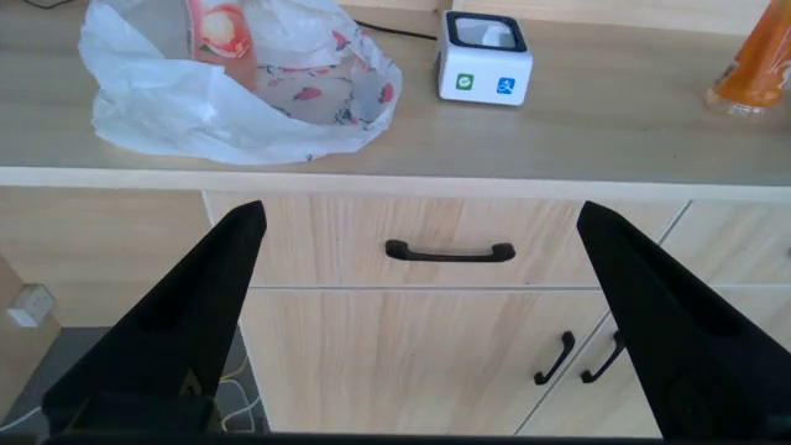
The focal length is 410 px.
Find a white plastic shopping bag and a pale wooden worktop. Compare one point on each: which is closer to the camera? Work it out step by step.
White plastic shopping bag: pixel (186, 105), depth ≈ 28.1 cm
Pale wooden worktop: pixel (593, 136), depth ≈ 44.1 cm
Compare the depths: 28.1 < 44.1
Closer: white plastic shopping bag
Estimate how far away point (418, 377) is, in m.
0.611
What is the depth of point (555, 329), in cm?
54.3
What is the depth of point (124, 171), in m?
0.329
